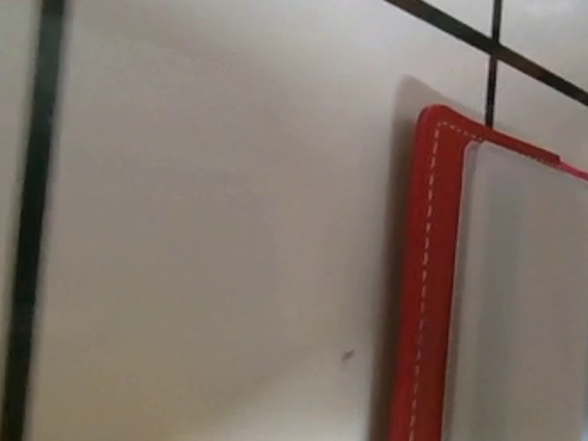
The point at <389, 154> and the point at <150, 424>: which one is nearer to the camera? Answer: The point at <150, 424>.
What's the distance between the point at <126, 155> and the point at <541, 157>? Answer: 10.6cm.
Is the point at <126, 155> out past 6.6cm from the camera? Answer: Yes.
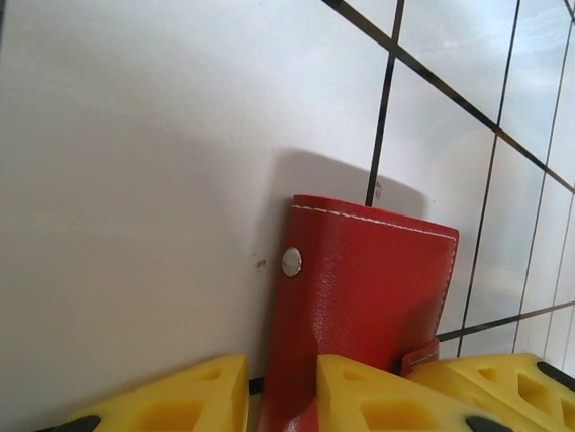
The point at <470, 277> and the point at <516, 401>: which one is nearer to the camera? Answer: The point at <516, 401>.
What's the distance between the point at <470, 277> and the point at <516, 401>? Answer: 9.5cm.
Is the point at <69, 80> out past 10cm from the camera? Answer: No.
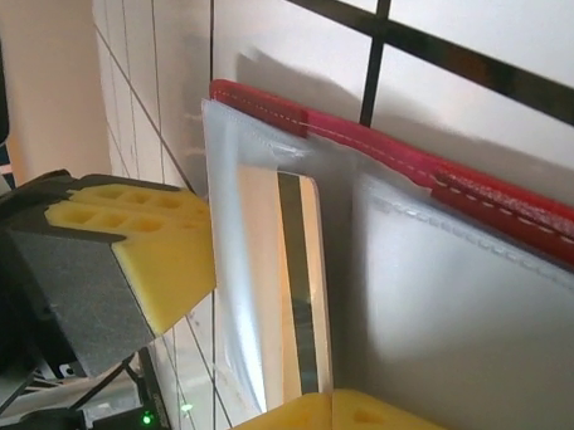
The point at <48, 237> and the point at <380, 395>: which one is nearer to the camera? Answer: The point at <380, 395>.
What's the distance between the point at <107, 190> and the point at <48, 237>? Answer: 4.1cm.
Is the point at <155, 91> out past 70cm from the camera? Answer: No.
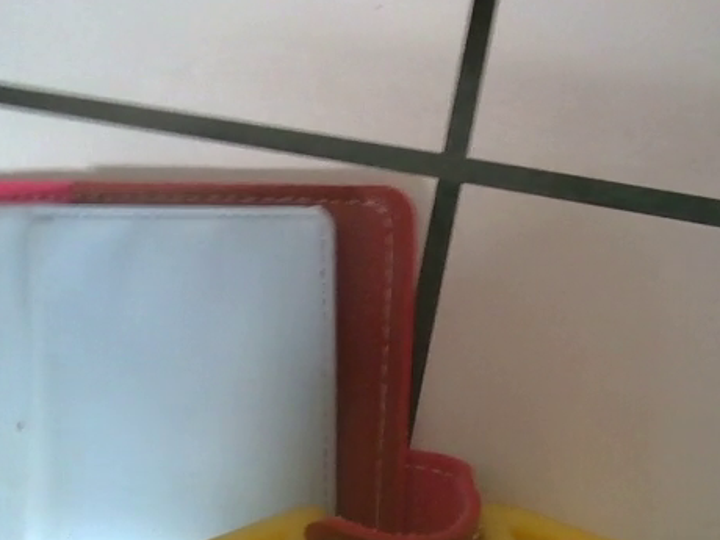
What's the distance between the point at <471, 25> and the point at <133, 115>? Answer: 5.8cm.
Is the point at <374, 352> out past 7.4cm from the camera? Answer: Yes.
